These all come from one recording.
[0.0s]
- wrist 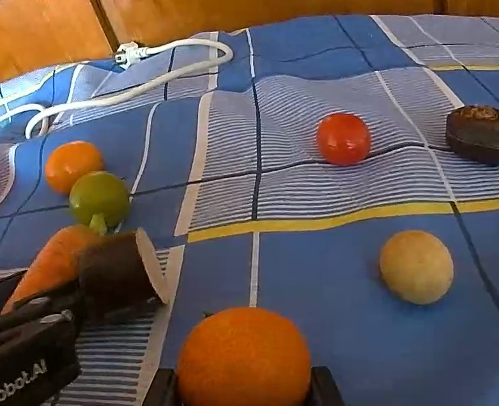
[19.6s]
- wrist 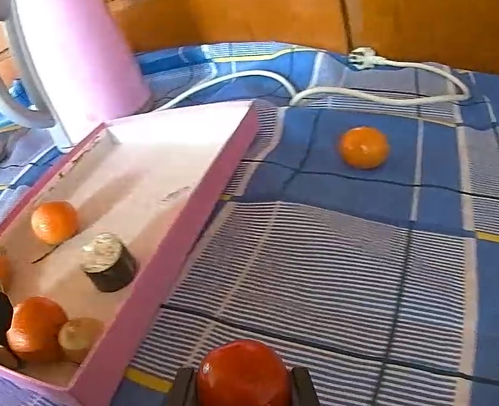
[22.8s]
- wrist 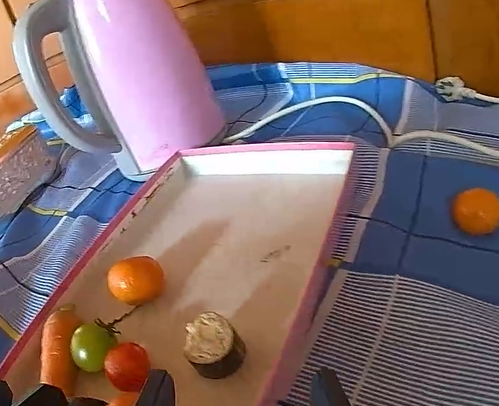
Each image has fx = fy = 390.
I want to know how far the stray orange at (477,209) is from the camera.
The stray orange at (477,209) sits about 24.8 cm away.
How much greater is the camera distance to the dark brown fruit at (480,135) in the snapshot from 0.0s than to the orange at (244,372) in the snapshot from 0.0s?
8.2 cm, approximately.
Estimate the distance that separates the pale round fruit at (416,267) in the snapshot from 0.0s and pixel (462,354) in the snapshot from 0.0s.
Around 3.4 cm, point to point.
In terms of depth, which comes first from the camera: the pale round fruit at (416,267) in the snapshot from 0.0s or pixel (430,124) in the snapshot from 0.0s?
The pale round fruit at (416,267) in the snapshot from 0.0s is in front.
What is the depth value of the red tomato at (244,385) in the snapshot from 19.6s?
Roughly 9.9 cm.
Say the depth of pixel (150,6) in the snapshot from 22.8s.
Roughly 36.2 cm from the viewpoint.
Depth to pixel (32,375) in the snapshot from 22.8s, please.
About 23.3 cm.
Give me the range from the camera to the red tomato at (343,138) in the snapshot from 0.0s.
That's 19.5 cm.
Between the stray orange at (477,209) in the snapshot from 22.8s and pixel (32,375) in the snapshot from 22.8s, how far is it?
34.4 cm or so.
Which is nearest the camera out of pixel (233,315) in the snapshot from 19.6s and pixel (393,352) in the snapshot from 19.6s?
I'd say pixel (393,352) in the snapshot from 19.6s.
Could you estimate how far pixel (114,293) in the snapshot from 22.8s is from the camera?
Around 26.1 cm.
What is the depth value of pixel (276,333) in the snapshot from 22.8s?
Estimated at 22.5 cm.
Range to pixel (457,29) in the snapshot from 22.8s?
I'd say 40.0 cm.
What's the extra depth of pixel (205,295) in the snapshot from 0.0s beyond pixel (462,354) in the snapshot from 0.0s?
4.7 cm more distance.
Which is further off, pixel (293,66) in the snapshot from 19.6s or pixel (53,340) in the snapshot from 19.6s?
Pixel (293,66) in the snapshot from 19.6s, I'd say.
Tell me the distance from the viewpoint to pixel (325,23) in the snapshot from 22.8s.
Roughly 47.4 cm from the viewpoint.
